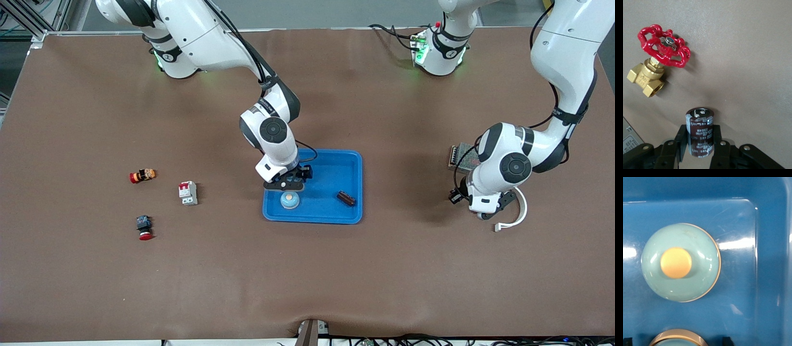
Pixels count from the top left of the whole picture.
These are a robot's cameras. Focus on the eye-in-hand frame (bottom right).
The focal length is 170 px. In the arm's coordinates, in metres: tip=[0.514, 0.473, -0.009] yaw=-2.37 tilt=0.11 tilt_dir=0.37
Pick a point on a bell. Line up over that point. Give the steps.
Bell: pixel (680, 262)
Going straight down, the gripper lands at: (677, 341)
Offset right in the image ≈ 0.012 m
Offset up in the image ≈ 0.075 m
Image right, in the arm's axes = (cos(yaw), sin(yaw)) = (cos(-2.37), sin(-2.37)) = (-0.717, -0.697)
Image up, in the arm's axes = (-sin(yaw), cos(yaw)) = (0.697, -0.717)
Move = offset right · image right + offset up · image up = 0.012 · (-0.717, -0.697) + 0.075 · (0.697, -0.717) = (0.044, -0.062) m
Goal = tip + move = (0.514, 0.473) + (0.044, -0.062) = (0.558, 0.411) m
Length of the move = √(0.044² + (-0.062)²) = 0.076 m
Lined up already (within 0.02 m)? 0.076 ≥ 0.02, so no
